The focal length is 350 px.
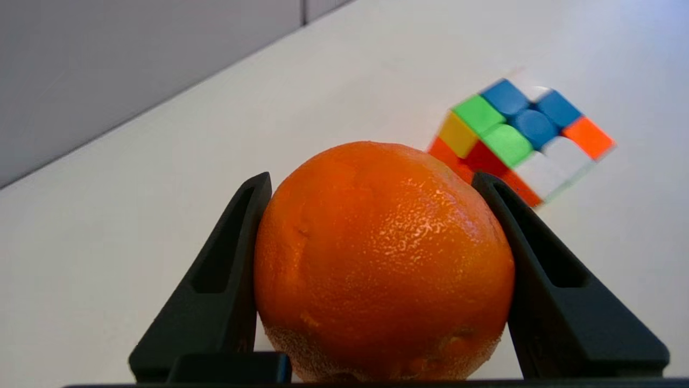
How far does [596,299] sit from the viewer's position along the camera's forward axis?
0.238ft

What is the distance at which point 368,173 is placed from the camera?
81 millimetres

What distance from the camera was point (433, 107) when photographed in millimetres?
231

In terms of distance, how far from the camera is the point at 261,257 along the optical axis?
0.279 feet

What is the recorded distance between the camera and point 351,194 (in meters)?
0.08

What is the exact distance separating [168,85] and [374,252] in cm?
19.0

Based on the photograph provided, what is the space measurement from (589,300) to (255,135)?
0.18 metres

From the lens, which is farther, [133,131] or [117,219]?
[133,131]

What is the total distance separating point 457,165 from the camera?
0.17 m

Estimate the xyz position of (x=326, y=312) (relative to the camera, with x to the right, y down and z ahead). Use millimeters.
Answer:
(-5, 23, 70)

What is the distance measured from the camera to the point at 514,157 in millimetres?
149

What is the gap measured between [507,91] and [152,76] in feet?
0.62

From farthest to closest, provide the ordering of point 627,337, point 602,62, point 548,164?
point 602,62 → point 548,164 → point 627,337

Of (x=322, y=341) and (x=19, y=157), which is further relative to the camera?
(x=19, y=157)

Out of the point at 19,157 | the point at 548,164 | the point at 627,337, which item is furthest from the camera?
the point at 19,157

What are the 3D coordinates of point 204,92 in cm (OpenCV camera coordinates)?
(-9.0, -6.6, 21.6)

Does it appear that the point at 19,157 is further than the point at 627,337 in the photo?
Yes

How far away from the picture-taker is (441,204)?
0.248 feet

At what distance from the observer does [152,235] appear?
173 millimetres

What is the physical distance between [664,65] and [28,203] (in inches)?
17.16

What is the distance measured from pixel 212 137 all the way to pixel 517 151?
0.16 metres

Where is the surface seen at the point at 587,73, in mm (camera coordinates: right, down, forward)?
(180, -95, 260)
